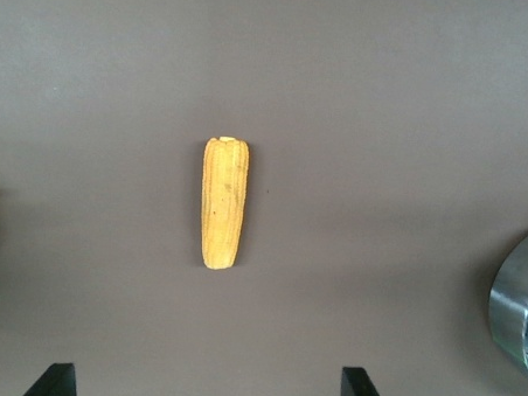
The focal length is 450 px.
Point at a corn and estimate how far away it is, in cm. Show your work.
Pixel: (228, 153)
Edge pixels: (220, 267), (227, 136)
Span in pixels = sqrt((227 - 220)**2 + (267 - 136)**2) = 131 px
Real span ~ 15.3 cm
Distance = focal length * real span / span in pixels = 450 * 15.3 / 131 = 52.6 cm
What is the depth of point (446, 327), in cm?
58.4
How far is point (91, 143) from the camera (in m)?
0.54
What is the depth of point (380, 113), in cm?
53.0
